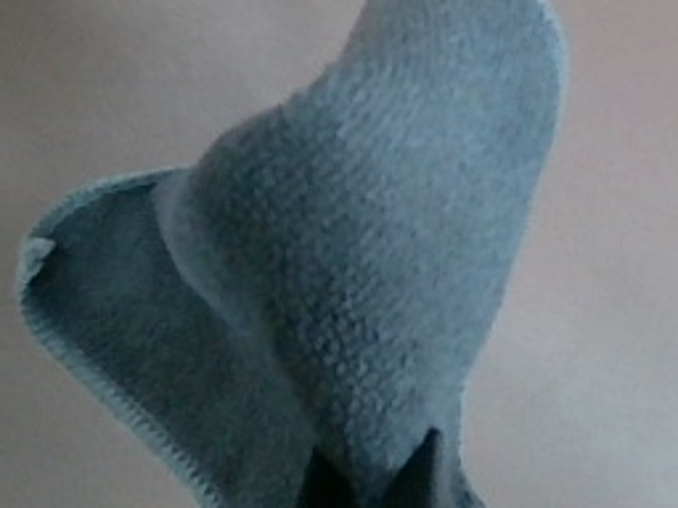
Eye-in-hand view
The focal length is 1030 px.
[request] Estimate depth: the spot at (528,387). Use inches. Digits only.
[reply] 26.2
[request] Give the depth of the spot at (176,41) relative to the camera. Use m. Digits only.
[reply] 0.434
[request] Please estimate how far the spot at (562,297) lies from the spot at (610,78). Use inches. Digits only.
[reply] 5.7
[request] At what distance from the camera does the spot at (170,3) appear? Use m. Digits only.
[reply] 0.426
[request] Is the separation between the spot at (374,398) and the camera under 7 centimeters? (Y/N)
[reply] N
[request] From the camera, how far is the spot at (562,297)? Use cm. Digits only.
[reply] 65.2
